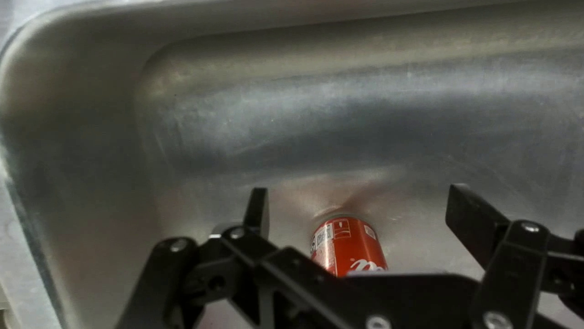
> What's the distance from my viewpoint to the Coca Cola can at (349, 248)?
around 20.9 centimetres
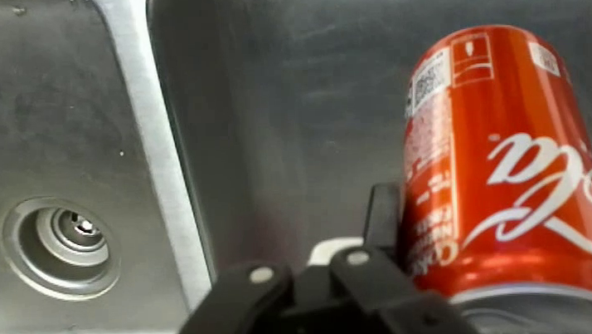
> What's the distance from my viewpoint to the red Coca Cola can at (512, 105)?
around 13.9 centimetres
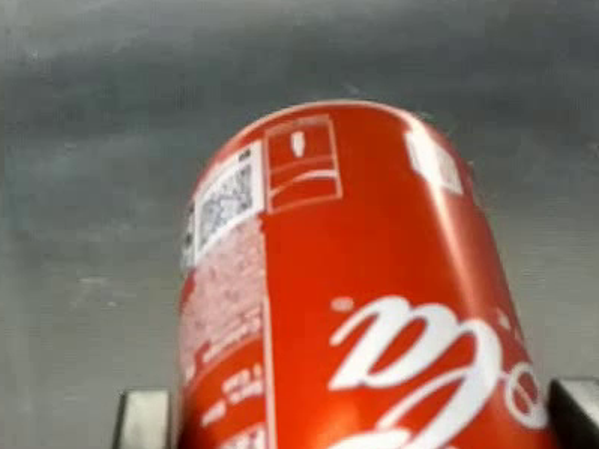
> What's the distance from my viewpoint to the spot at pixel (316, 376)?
around 13.7 centimetres
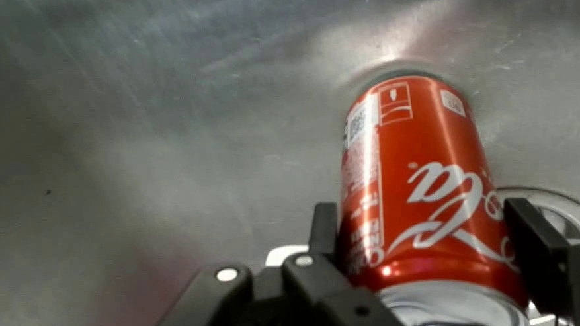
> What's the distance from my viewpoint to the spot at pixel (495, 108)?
around 19.1 centimetres
